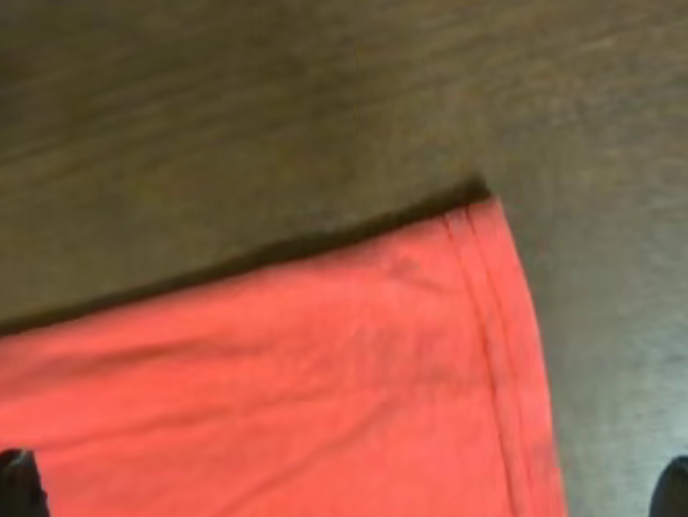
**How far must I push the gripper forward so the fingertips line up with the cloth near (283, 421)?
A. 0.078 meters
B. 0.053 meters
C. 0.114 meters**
A. 0.078 meters

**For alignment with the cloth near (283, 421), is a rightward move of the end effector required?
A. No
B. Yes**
A. No

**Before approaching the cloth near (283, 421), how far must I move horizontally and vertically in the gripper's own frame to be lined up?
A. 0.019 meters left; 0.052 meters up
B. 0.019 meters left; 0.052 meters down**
B. 0.019 meters left; 0.052 meters down

